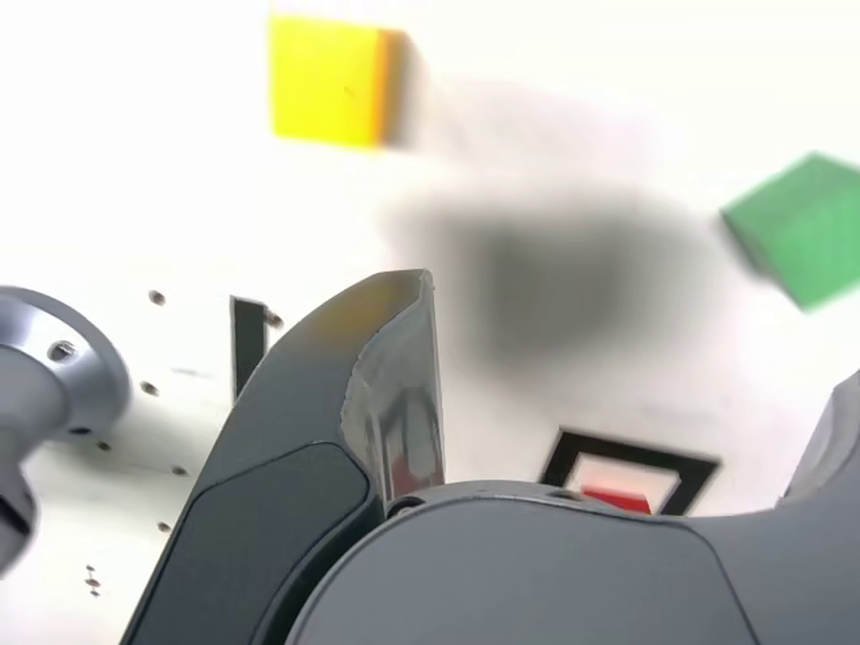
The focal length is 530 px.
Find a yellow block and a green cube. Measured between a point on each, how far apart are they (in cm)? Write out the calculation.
Yellow block: at (332, 67), depth: about 17.6 cm
Green cube: at (796, 225), depth: about 18.8 cm
Offset in the image plane: about 17.3 cm
Depth offset = 18.8 - 17.6 = 1.2 cm
Total distance = sqrt(offset in the image plane^2 + depth offset^2) = sqrt(17.3^2 + 1.2^2) = 17.3 cm
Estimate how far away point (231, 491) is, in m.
0.07
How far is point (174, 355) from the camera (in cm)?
29.8
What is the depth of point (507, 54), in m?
0.20
